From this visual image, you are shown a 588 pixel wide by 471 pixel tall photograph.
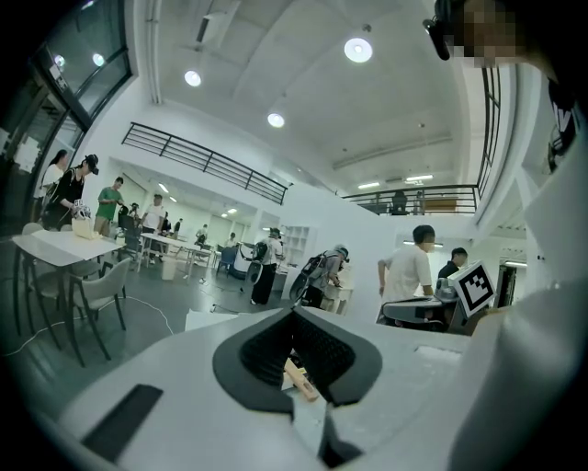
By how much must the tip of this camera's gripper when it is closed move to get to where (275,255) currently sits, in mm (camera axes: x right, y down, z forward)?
(-360, 304, 2520)

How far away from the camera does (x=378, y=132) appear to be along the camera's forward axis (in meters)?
4.214

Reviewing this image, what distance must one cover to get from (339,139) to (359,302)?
6233 mm

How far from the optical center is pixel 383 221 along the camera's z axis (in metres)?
2.429

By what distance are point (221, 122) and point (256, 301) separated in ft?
20.485

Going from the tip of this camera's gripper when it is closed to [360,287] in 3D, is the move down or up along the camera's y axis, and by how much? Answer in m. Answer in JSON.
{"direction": "down", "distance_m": 0.931}

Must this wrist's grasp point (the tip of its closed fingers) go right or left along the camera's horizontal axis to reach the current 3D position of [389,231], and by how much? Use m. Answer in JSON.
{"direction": "right", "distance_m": 1.781}

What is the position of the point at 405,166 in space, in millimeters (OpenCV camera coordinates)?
(5223, -3254, 5045)

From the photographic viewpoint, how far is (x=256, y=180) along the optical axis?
16.832ft

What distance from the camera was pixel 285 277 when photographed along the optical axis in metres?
3.530

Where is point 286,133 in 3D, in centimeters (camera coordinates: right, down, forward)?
(-32.7, -458.8, 537.2)

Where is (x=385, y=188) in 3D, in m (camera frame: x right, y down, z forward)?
(4.946, -2.617, 6.477)

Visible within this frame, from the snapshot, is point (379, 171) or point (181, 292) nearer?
point (181, 292)

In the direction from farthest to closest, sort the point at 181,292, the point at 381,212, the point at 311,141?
the point at 311,141
the point at 381,212
the point at 181,292

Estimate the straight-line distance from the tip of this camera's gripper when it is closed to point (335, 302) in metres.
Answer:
2.558

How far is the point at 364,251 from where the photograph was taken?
2.592 metres

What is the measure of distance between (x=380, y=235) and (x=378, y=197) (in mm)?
2547

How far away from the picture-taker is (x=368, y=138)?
4662 mm

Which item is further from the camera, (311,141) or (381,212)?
(311,141)

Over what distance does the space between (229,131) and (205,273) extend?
17.106 feet

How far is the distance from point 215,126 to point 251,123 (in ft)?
4.646

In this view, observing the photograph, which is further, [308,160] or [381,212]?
[308,160]

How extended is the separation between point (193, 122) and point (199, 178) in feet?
7.633

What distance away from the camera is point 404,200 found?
12.341 ft

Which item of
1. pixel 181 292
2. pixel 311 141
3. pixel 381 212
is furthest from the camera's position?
pixel 311 141

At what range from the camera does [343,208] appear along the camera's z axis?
3.216m

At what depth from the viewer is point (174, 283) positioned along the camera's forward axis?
2169mm
